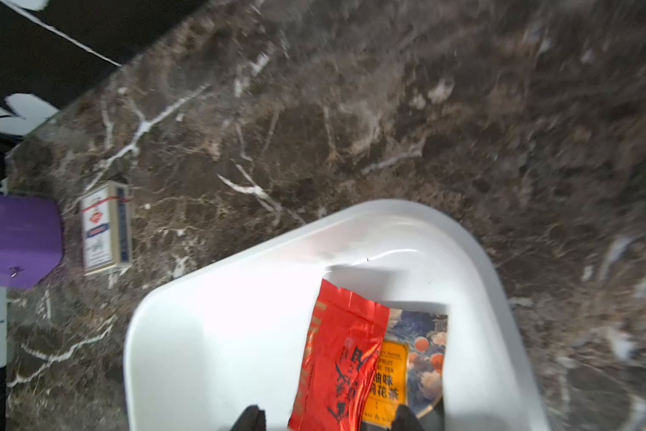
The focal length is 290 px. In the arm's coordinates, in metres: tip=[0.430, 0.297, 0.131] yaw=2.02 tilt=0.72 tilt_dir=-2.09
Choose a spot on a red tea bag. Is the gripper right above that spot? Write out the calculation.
Red tea bag: pixel (348, 323)
Going straight down, the gripper lands at: (391, 355)
Offset right in the image ≈ -0.024 m
Offset up in the image ≈ 0.017 m
Image right, in the arm's axes = (cos(yaw), sin(yaw)) = (cos(2.02), sin(2.02)) = (-0.434, 0.901)
Image up, in the arm's axes = (-sin(yaw), cos(yaw)) = (-0.901, -0.434)
Move = offset right × image right + offset up × image up = -0.024 × (-0.434, 0.901) + 0.017 × (-0.901, -0.434) = (-0.005, -0.029) m
New position = tip + move = (0.430, 0.297) + (-0.005, -0.029) = (0.425, 0.268) m
Length of the move = √((-0.005)² + (-0.029)²) = 0.029 m
Lined up (within 0.02 m)? 0.029 ≥ 0.02, so no
